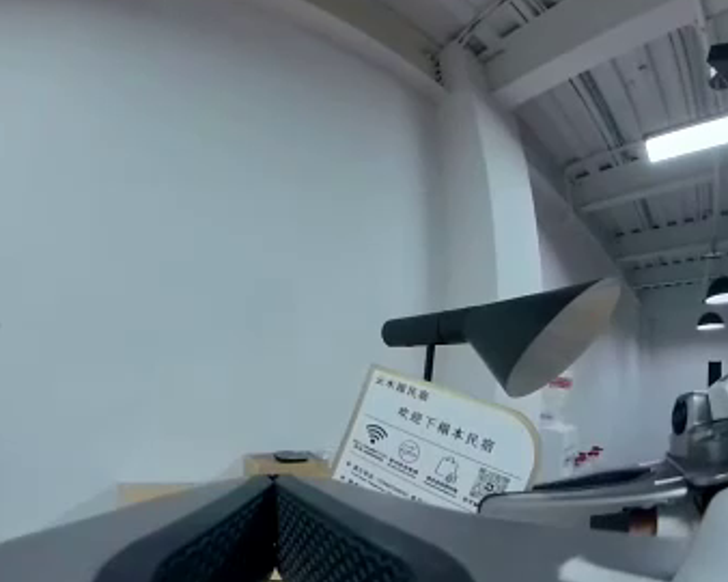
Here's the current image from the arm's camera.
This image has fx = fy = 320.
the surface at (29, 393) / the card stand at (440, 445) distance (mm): 914
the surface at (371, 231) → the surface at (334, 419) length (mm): 733
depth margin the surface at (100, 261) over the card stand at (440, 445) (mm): 478
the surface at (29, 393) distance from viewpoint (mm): 491
